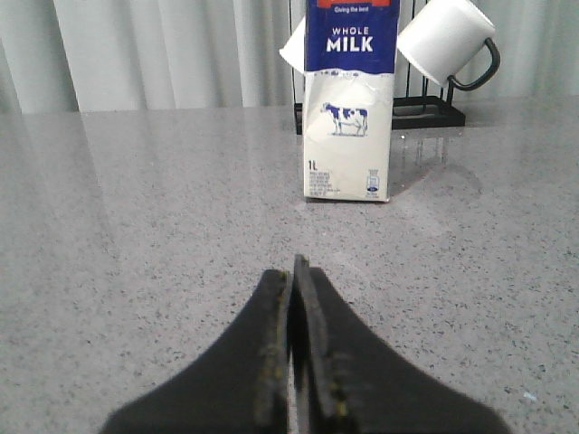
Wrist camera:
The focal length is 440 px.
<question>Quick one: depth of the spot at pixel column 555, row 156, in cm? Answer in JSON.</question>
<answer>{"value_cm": 47.5}</answer>
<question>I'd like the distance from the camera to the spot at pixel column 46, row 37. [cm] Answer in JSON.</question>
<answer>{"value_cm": 74.3}</answer>
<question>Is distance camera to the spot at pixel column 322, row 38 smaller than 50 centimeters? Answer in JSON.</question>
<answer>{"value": true}</answer>
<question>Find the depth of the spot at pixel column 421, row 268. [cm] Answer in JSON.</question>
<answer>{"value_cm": 29.8}</answer>
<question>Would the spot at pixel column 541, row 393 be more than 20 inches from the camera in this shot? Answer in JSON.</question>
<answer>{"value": false}</answer>
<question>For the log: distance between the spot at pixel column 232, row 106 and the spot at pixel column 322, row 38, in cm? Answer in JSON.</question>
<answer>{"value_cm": 45.7}</answer>
